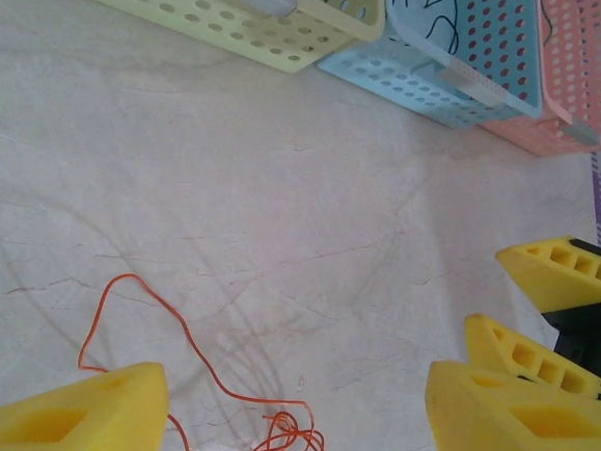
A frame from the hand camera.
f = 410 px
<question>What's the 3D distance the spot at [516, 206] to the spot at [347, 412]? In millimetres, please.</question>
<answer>340mm</answer>
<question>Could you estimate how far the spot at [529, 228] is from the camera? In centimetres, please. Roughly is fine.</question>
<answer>51cm</answer>
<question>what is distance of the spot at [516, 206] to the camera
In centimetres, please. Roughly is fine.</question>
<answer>50cm</answer>
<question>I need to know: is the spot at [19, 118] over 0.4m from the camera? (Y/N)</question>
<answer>N</answer>
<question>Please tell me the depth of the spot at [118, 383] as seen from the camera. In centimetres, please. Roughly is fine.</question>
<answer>8cm</answer>
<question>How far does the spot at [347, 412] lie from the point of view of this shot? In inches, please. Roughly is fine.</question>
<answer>12in</answer>
